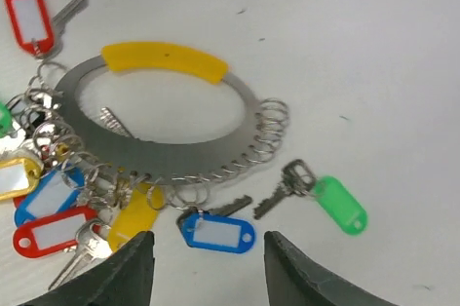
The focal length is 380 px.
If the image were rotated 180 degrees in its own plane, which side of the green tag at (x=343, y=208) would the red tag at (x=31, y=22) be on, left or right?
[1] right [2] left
[1]
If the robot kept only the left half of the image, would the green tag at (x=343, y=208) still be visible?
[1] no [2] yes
[1]
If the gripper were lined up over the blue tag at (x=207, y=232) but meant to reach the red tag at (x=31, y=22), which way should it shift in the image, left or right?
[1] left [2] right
[1]
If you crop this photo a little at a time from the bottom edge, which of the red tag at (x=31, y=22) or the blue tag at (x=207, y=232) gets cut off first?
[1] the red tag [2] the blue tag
[2]
